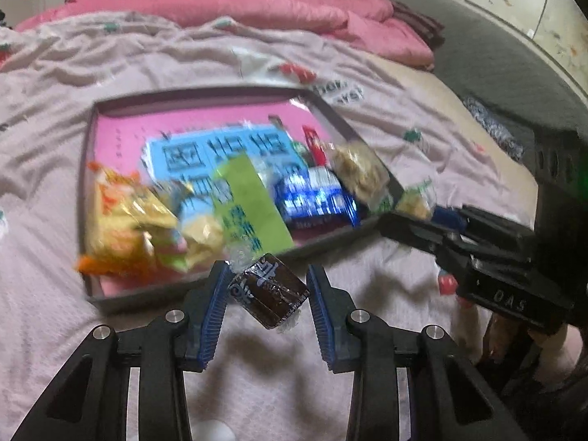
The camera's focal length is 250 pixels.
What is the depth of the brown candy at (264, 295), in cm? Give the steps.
True span ≈ 2.7 cm
Opposite edges: (248, 313), (289, 269)
Apparent span = √((289 − 248)² + (313 − 269)²) = 60 px
Distance = focal length × true span ÷ apparent span = 250 × 2.7 ÷ 60 = 11.2 cm
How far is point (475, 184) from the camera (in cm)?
35.3
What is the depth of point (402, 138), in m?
0.377
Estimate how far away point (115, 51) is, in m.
0.323
